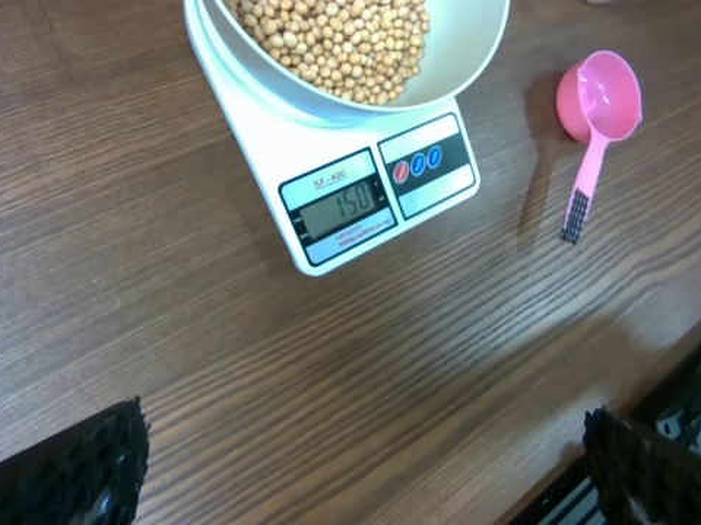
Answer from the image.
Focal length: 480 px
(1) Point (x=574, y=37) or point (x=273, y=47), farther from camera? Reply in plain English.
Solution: Comparing point (x=273, y=47) and point (x=574, y=37), the more distant object is point (x=574, y=37).
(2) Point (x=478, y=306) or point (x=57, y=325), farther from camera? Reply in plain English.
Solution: Comparing point (x=57, y=325) and point (x=478, y=306), the more distant object is point (x=478, y=306).
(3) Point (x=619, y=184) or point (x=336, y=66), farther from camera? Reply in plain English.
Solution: Comparing point (x=336, y=66) and point (x=619, y=184), the more distant object is point (x=619, y=184).
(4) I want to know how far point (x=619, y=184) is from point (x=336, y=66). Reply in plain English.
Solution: A straight line from point (x=619, y=184) to point (x=336, y=66) would be 30.5 cm long.
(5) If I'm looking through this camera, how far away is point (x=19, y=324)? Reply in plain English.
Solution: The distance between the lens and point (x=19, y=324) is 25.4 cm.
